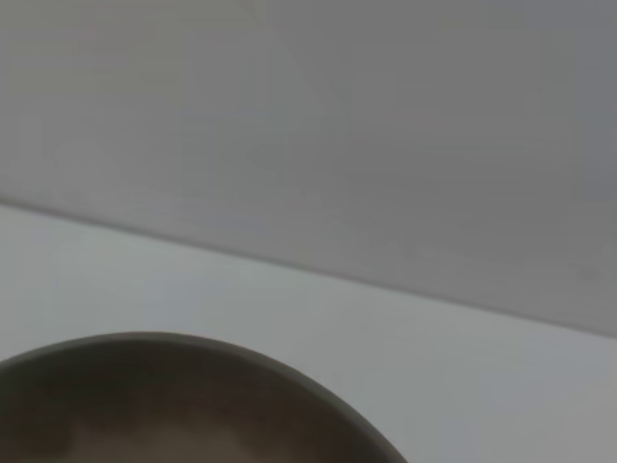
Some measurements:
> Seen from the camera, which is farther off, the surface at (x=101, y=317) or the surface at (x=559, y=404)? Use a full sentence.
Of the two, the surface at (x=101, y=317) and the surface at (x=559, y=404), the farther is the surface at (x=101, y=317).
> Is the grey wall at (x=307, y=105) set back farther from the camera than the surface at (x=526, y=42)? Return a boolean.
true
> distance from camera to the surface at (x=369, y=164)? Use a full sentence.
From where the picture was taken, the surface at (x=369, y=164) is about 39.3 cm away.
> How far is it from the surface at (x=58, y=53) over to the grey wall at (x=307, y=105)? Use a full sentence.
A straight line from the surface at (x=58, y=53) to the grey wall at (x=307, y=105) would be 13.8 cm long.
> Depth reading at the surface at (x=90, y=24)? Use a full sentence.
In this image, the depth of the surface at (x=90, y=24) is roughly 40.2 cm.
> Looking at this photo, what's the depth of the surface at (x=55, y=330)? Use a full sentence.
The surface at (x=55, y=330) has a depth from the camera of 42.8 cm.
